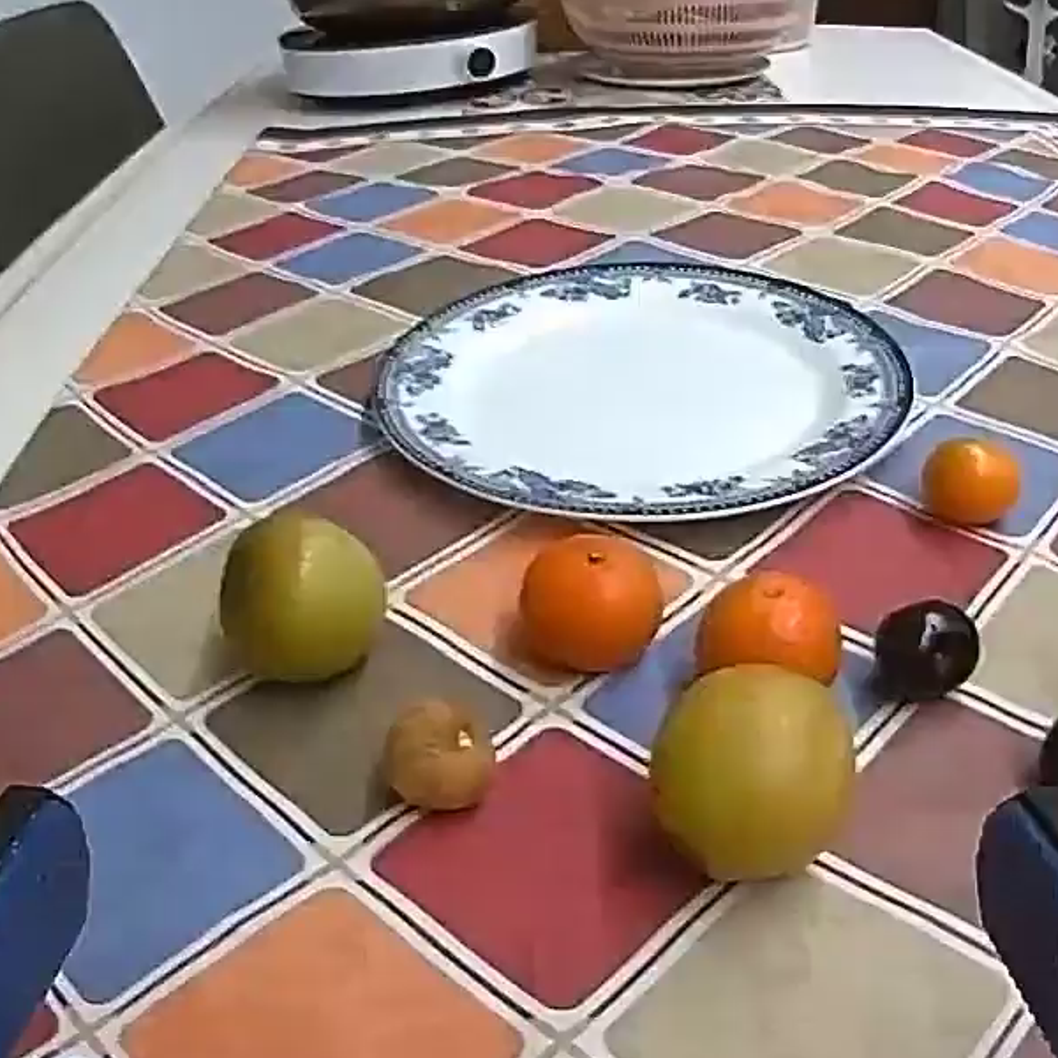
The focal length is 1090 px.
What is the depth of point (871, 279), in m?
0.53
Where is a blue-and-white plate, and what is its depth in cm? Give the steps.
Pixel: (628, 394)
Edge pixels: (374, 390), (912, 390)
Apparent size = 912 − 374 = 538 px
Real size ≈ 21.3 cm
Distance from the camera = focal length × real size / apparent size = 1090 × 21.3 / 538 = 43.2 cm
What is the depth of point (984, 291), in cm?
52.2
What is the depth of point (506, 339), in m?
0.48
